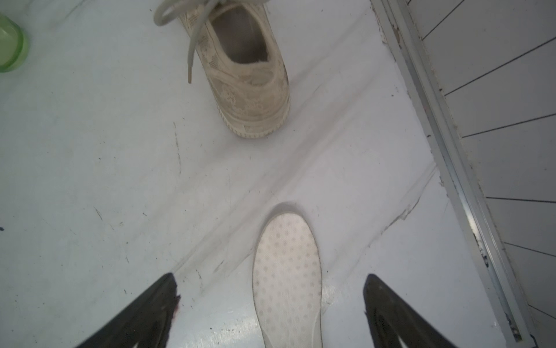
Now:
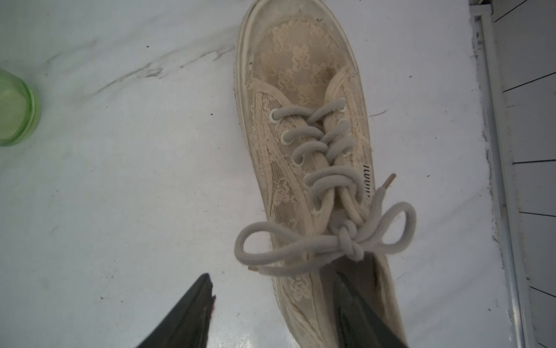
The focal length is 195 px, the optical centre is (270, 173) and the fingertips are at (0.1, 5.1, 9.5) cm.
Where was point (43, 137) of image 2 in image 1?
[33, 59]
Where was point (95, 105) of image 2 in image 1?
[66, 27]
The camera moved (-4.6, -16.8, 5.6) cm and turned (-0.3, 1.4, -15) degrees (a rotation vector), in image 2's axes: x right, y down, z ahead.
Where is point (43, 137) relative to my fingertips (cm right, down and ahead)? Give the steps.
In image 1: (33, 59)
Lens distortion: small
With the camera's turn undone = (33, 59) rotated by (0.3, -1.4, 15) degrees = (59, -6)
Shift in y = -6 - 137 = -143 px
Pixels from centre = -6 - 173 = -179 px
Depth = (focal length * move down - pixels from centre * move ahead) / shift = (195 * (-16.8) - (-179) * 5.6) / (-143) = (-3276 - (-1002.4)) / (-143) = -2273.6 / (-143) = 15.9 cm
Right of the camera ~ -18.6 cm
Down from the camera ~ -2.8 cm
From the fingertips = (right, down, depth) - fingertips = (-18.6, -2.8, 15.9) - (0.1, 5.1, 9.5) = (-18.7, -7.9, 6.4) cm
Is that point where the fingertips would close? no
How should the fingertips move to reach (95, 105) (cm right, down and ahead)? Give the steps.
In image 1: (66, 27)
Lens distortion: small
With the camera's turn undone = (66, 27) rotated by (0.3, -1.4, 15) degrees = (102, -28)
Shift in y = -28 - 105 = -133 px
Pixels from centre = -28 - 173 = -201 px
Depth = (focal length * move down - pixels from centre * move ahead) / shift = (195 * (-16.8) - (-201) * 5.6) / (-133) = (-3276 - (-1125.6)) / (-133) = -2150.4 / (-133) = 16.2 cm
Right of the camera ~ -14.6 cm
Down from the camera ~ -5.3 cm
From the fingertips = (right, down, depth) - fingertips = (-14.6, -5.3, 16.2) - (0.1, 5.1, 9.5) = (-14.7, -10.4, 6.7) cm
Is that point where the fingertips would close? no
